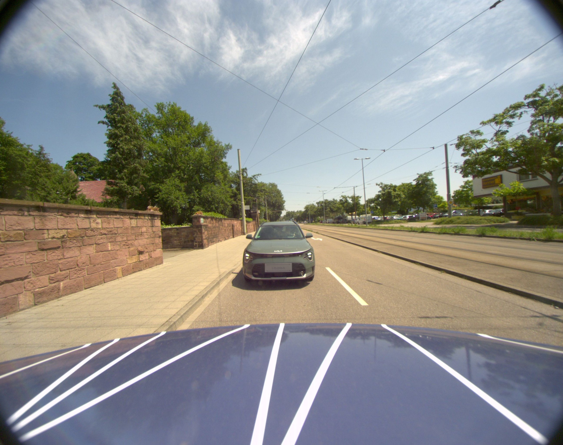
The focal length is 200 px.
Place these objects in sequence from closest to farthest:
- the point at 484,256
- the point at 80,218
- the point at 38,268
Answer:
the point at 38,268, the point at 80,218, the point at 484,256

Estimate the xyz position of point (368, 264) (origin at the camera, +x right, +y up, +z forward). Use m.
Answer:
(3.18, -1.49, 7.36)

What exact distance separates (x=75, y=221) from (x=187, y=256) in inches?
240

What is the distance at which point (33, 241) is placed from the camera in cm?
370

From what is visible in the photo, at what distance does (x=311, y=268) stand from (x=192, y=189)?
2762cm

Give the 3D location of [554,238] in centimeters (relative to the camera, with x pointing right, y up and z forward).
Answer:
(1166, -58, 848)

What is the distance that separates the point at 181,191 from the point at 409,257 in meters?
25.8

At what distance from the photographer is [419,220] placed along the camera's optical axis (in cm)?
4020

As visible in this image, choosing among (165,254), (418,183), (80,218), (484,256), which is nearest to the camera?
(80,218)

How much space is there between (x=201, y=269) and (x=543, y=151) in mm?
28614

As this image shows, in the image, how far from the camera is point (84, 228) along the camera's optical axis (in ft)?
15.3

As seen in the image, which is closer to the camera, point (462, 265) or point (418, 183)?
point (462, 265)

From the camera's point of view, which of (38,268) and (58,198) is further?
(58,198)

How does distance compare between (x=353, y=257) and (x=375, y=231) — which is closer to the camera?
(x=353, y=257)

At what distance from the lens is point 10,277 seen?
132 inches

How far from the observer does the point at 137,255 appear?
246 inches

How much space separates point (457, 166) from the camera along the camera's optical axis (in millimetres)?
20520

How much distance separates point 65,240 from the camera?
4249mm

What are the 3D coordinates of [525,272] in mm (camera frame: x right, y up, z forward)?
(6350, -1254, 5157)

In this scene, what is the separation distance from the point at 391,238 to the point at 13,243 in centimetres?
1658

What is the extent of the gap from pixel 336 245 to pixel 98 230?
1156 centimetres

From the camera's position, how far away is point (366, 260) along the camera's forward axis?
8.08 metres

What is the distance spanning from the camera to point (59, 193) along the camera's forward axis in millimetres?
19304
